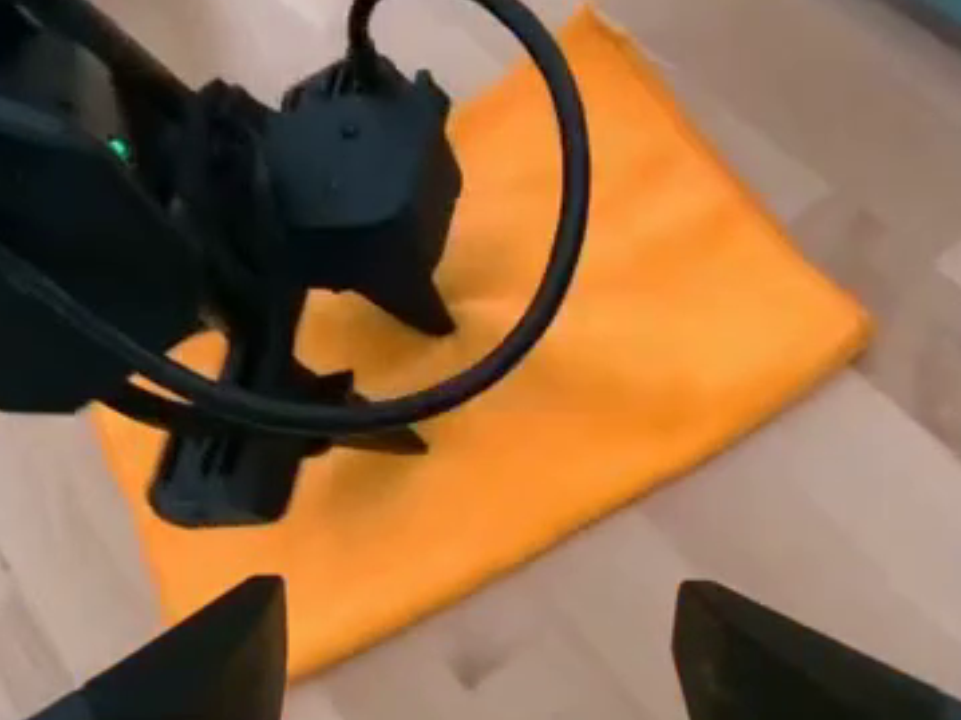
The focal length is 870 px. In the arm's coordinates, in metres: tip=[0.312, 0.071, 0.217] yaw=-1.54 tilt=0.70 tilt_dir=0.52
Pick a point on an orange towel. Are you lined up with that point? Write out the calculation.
Orange towel: pixel (705, 327)
Where the gripper would land if lowered straight down: (683, 663)
Offset right in the image ≈ 0.017 m
Offset up in the image ≈ 0.126 m
Image right, in the arm's axes = (cos(yaw), sin(yaw)) = (cos(-1.54), sin(-1.54)) = (0.031, -1.000)
Image up, in the arm's axes = (-sin(yaw), cos(yaw)) = (1.000, 0.031)
Move = offset right · image right + offset up · image up = 0.017 · (0.031, -1.000) + 0.126 · (1.000, 0.031) = (0.127, -0.013) m
Goal = tip + move = (0.312, 0.071) + (0.127, -0.013) = (0.439, 0.058) m
Distance to move = √(0.127² + (-0.013)²) = 0.128 m
Lined up (within 0.02 m)? 0.128 ≥ 0.02, so no
